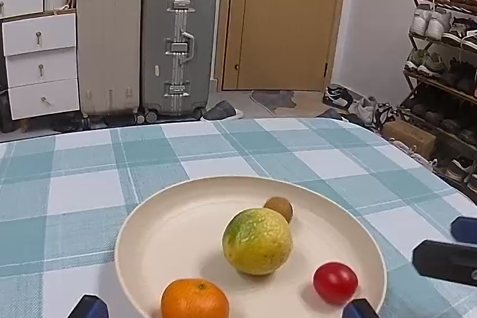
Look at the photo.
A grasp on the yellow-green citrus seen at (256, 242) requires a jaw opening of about 5.9 cm.
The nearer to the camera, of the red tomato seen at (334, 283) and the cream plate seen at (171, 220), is the red tomato.
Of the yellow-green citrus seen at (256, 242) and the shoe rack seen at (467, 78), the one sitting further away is the shoe rack.
